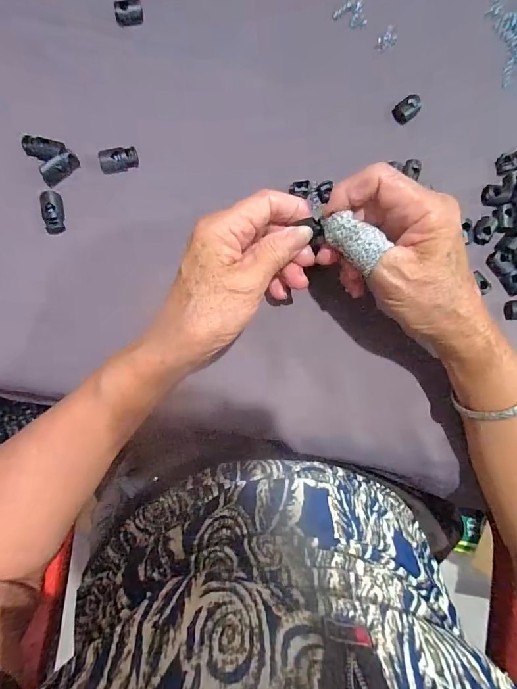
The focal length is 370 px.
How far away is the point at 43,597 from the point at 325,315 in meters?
0.303

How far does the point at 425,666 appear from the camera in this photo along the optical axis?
19.2 centimetres

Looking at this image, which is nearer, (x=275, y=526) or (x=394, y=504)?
(x=275, y=526)

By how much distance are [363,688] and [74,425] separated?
20.8 centimetres

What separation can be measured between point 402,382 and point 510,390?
76 millimetres

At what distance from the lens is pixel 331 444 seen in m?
0.295

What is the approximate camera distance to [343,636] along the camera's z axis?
0.196 m

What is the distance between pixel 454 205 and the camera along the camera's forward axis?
0.709 ft

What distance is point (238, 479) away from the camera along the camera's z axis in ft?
1.005

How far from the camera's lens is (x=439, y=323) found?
230 mm

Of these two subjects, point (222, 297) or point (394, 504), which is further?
point (394, 504)

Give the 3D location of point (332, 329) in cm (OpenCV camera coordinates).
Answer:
(5.9, -1.2, 30.0)

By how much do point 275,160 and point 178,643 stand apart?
0.698 m

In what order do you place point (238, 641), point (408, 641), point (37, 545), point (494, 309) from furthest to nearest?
point (494, 309) → point (37, 545) → point (408, 641) → point (238, 641)

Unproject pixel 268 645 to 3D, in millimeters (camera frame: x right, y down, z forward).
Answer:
(5, 150, 182)

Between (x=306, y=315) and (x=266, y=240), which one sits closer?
(x=266, y=240)

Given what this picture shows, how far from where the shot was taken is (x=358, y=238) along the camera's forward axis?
0.741ft

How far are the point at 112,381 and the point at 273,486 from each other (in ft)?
0.510

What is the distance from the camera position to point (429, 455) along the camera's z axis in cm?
29.9

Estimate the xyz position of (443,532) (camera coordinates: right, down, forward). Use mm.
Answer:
(188, 191, 375)

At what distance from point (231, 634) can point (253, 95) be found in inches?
28.42

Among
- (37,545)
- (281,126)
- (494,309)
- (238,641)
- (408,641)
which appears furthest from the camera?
(281,126)

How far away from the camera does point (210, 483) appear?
0.997 ft
